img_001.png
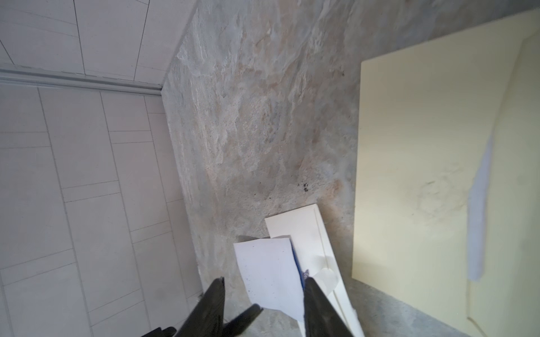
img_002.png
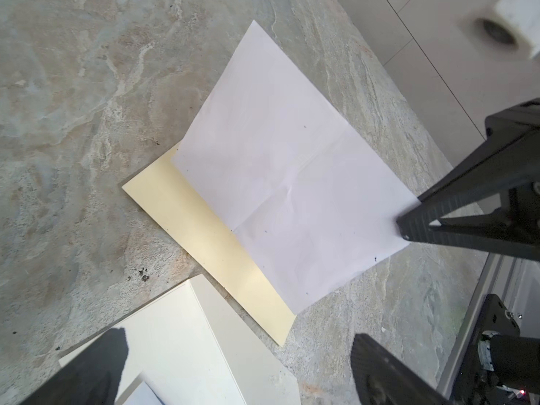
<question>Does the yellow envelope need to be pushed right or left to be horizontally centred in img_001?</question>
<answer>left</answer>
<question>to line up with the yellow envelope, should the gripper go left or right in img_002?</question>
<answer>left</answer>
